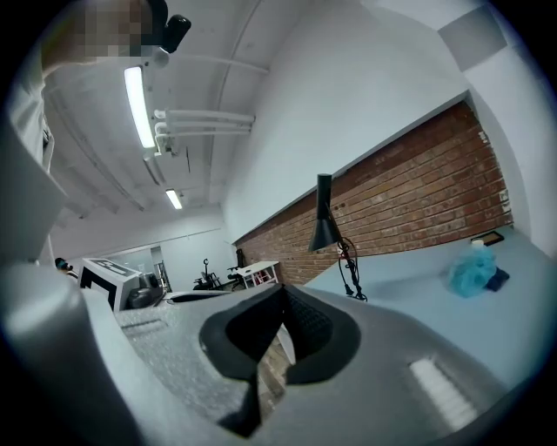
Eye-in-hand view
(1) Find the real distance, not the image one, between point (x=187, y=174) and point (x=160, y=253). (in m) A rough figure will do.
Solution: About 3.3 m apart.
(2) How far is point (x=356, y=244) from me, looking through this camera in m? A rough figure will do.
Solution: It's roughly 1.0 m from the lens.
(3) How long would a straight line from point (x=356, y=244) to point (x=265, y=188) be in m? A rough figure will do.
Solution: Around 1.3 m.
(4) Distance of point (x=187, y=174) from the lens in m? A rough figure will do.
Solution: 2.2 m or so.
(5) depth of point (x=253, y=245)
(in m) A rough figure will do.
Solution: Around 2.9 m.
